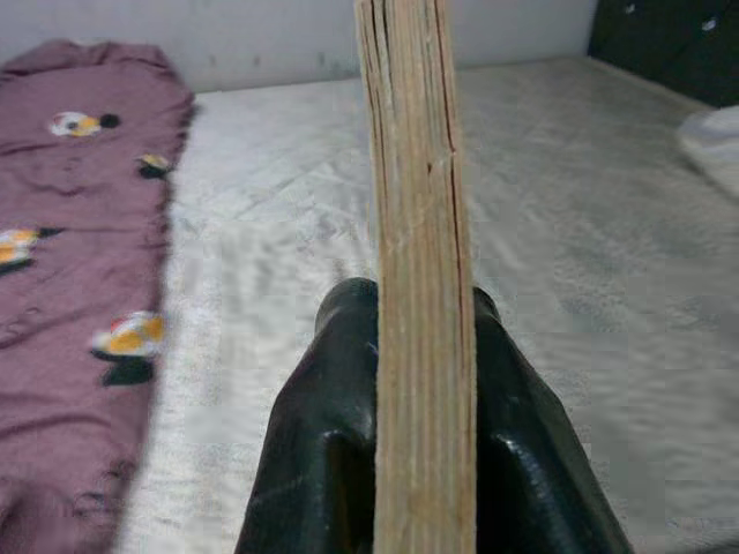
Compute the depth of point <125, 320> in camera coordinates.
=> 565 mm.
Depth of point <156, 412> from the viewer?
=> 488 mm.
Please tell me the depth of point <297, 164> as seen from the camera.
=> 929 mm.
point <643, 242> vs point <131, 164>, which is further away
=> Point <131, 164>.
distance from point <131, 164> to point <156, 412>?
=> 555 mm.
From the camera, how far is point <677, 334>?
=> 544 mm.
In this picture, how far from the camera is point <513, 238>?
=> 706 mm.
